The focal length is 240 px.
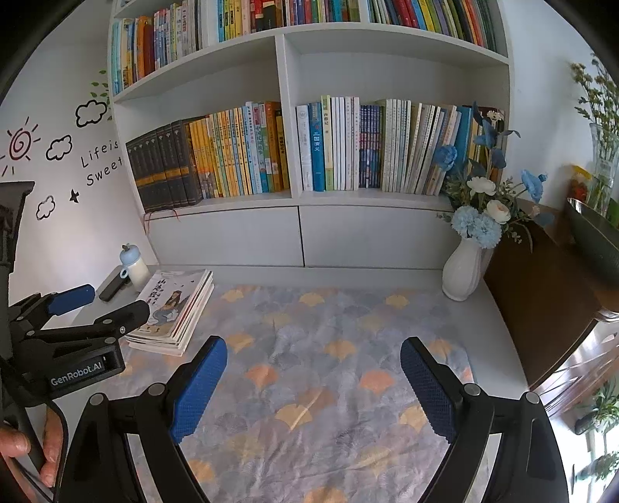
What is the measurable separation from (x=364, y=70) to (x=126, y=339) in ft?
2.986

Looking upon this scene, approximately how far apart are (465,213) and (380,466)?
0.454 m

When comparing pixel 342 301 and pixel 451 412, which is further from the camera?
pixel 342 301

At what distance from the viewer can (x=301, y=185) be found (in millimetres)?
525

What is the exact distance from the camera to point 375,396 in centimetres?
34.3

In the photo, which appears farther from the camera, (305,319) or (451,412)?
(305,319)

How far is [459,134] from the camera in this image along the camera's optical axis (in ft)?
1.310

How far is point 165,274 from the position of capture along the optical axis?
0.567m

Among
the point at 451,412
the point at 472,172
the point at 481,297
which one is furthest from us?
the point at 481,297

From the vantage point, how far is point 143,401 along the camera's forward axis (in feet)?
0.201

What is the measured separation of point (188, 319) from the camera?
0.463 meters

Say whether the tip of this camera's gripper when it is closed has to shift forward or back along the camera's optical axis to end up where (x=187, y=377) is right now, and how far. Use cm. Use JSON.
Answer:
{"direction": "back", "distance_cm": 5.0}

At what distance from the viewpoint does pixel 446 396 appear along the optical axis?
0.220 feet

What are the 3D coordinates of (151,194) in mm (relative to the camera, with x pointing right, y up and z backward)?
(-461, 220, -550)

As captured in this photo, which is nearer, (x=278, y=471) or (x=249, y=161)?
(x=278, y=471)

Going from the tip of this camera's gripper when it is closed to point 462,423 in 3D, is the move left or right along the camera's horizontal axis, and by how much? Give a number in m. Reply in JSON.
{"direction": "right", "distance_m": 0.048}

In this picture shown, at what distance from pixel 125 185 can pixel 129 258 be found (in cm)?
150.7

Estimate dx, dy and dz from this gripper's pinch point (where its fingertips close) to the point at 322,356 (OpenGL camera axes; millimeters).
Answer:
(19, -120, -283)

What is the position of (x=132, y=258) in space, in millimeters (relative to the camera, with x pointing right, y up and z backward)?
(-505, 34, -532)

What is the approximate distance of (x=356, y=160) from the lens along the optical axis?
0.489 meters

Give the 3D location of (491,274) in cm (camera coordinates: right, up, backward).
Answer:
(45.9, -1.0, -48.5)

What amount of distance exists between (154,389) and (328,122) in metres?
0.524

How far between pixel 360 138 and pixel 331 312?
39.5 centimetres

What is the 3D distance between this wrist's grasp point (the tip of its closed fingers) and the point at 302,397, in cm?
28.2

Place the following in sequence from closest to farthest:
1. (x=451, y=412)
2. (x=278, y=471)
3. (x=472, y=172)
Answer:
(x=451, y=412)
(x=278, y=471)
(x=472, y=172)

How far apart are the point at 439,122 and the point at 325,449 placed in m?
0.652

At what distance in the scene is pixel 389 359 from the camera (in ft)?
1.305
